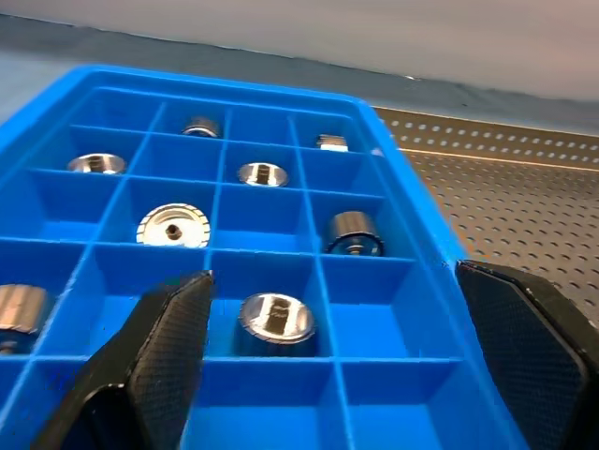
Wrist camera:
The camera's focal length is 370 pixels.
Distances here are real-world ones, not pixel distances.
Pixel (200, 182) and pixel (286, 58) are 418 mm apart.
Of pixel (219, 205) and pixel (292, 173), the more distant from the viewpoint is pixel (292, 173).
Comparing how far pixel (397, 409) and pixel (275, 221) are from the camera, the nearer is pixel (397, 409).
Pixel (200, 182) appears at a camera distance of 210 mm.
